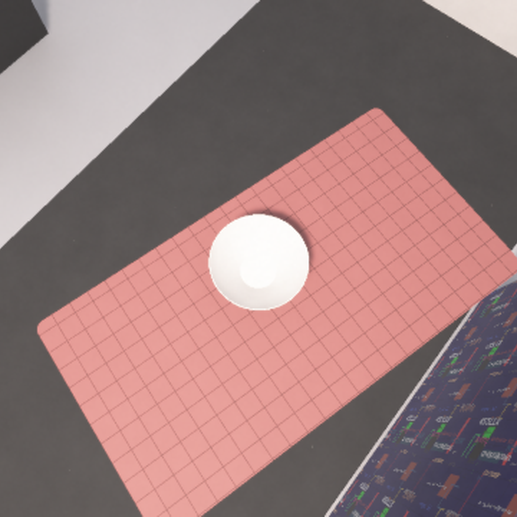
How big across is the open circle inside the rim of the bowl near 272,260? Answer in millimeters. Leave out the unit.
146
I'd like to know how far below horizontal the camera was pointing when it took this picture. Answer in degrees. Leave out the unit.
72
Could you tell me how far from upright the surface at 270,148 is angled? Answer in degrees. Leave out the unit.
90
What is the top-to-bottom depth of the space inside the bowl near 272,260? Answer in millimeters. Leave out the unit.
51
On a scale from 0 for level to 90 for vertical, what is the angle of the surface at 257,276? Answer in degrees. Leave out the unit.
0
